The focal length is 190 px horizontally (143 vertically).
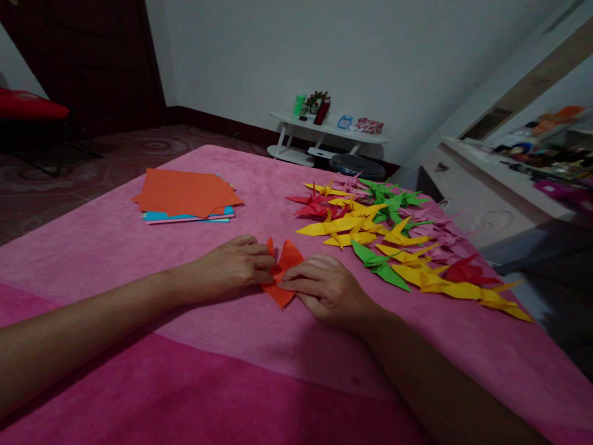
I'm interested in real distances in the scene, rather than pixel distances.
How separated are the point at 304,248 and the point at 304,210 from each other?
110 millimetres

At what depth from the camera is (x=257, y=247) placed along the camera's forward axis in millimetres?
246

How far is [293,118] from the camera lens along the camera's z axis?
1.525 meters

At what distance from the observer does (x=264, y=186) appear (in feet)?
1.592

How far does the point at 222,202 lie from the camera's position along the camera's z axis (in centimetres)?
38.2

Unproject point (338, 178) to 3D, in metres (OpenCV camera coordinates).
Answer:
(0.129, -0.189, 0.632)

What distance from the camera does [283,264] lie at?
0.974 ft

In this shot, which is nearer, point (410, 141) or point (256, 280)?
point (256, 280)

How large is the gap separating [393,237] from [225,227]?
1.125 ft

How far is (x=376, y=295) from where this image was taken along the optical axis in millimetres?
316

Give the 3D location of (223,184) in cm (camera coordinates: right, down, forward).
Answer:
(-17.5, -11.9, 43.1)

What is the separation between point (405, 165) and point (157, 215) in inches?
86.18

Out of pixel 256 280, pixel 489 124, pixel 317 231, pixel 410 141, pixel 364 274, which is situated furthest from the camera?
pixel 410 141

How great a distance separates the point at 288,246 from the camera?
0.283m

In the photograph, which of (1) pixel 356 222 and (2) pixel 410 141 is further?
(2) pixel 410 141

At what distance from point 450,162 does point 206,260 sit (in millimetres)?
1207

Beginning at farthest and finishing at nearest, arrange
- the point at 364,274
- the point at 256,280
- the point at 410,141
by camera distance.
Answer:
the point at 410,141 > the point at 364,274 > the point at 256,280

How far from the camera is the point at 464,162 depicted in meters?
0.884

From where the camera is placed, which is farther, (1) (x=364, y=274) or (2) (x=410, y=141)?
(2) (x=410, y=141)

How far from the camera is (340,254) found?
0.365 meters

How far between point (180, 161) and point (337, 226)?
1.556ft

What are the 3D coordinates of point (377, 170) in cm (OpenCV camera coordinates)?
(45.7, -39.9, 116.5)

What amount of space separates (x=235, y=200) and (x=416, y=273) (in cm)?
38.5
